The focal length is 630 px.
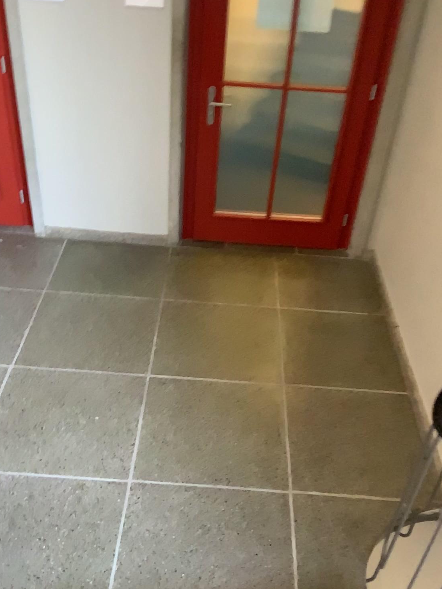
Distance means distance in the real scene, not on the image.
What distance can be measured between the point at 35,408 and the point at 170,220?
1717 millimetres

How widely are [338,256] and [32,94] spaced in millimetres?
2259

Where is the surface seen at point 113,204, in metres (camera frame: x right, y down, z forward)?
(-0.73, -0.60, 4.29)

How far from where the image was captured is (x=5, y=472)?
281 cm

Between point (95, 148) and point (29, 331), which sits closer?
point (29, 331)

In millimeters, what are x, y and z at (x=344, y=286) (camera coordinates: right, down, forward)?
(808, -54, 4160)

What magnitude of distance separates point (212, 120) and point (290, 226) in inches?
36.7

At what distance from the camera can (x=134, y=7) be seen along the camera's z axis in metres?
3.53

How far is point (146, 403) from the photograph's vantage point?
3.20 m

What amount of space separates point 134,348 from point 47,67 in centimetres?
174

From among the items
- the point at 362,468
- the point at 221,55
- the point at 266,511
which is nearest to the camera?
the point at 266,511

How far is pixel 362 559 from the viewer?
258 cm

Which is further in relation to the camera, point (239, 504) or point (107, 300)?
point (107, 300)

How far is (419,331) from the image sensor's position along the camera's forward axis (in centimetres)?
338

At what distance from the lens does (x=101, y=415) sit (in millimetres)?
3118

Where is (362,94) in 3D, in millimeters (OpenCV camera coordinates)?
(844, -1194, 3819)

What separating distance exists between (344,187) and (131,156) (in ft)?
4.60

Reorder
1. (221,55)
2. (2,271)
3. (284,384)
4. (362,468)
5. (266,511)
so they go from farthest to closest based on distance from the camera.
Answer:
(2,271) → (221,55) → (284,384) → (362,468) → (266,511)

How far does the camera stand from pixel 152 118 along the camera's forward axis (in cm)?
392

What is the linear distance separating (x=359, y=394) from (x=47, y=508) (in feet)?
5.46

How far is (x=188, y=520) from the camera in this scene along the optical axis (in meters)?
2.68

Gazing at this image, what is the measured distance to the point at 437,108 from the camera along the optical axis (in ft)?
11.0
